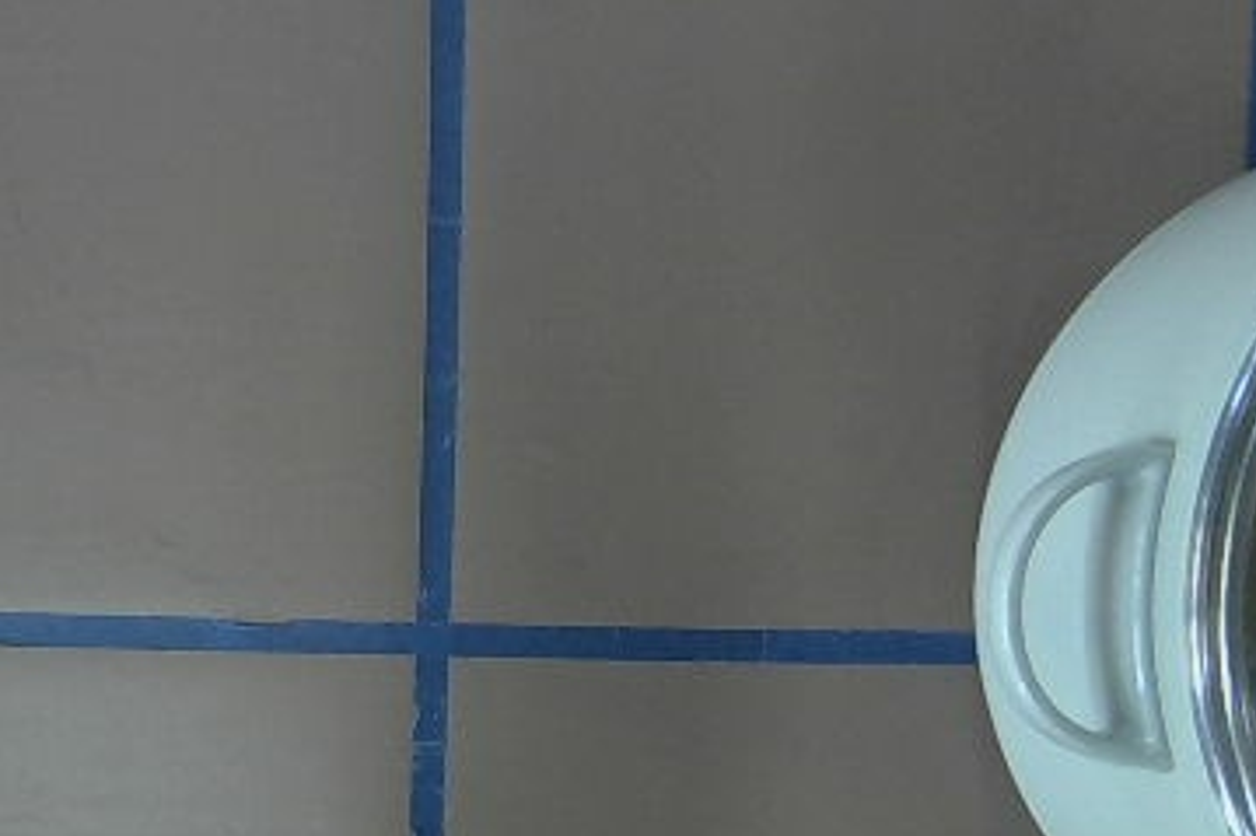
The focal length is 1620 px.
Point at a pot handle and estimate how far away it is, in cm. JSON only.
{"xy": [1128, 739], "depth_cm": 36.5}
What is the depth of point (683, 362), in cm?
47.2
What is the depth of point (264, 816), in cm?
47.5
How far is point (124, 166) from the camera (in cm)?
46.5
